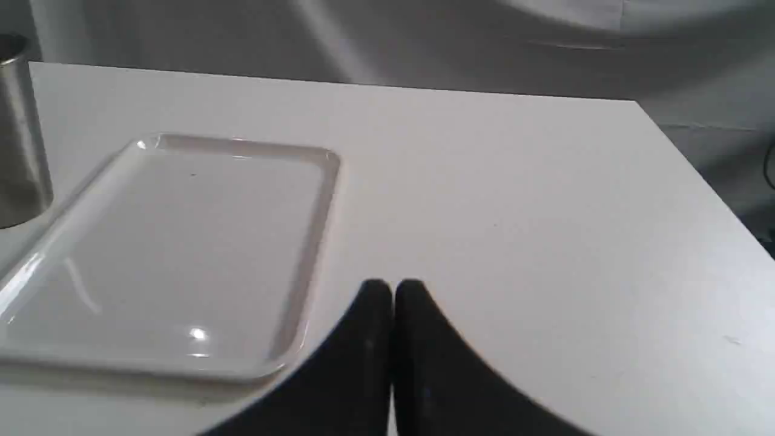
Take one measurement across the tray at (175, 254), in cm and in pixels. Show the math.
True span ≈ 19.7 cm
Edge pixels: (32, 241), (314, 268)
Apparent span = √((314 - 32)² + (268 - 241)²) = 283 px
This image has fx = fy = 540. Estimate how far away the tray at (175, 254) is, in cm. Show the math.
Distance = focal length × true span / apparent span = 540 × 19.7 / 283 = 37.6 cm
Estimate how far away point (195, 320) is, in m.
0.336
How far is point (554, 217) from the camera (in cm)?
47.5
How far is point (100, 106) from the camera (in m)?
0.554
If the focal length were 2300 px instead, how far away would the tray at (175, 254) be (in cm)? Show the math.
Distance = focal length × true span / apparent span = 2300 × 19.7 / 283 = 160.1 cm
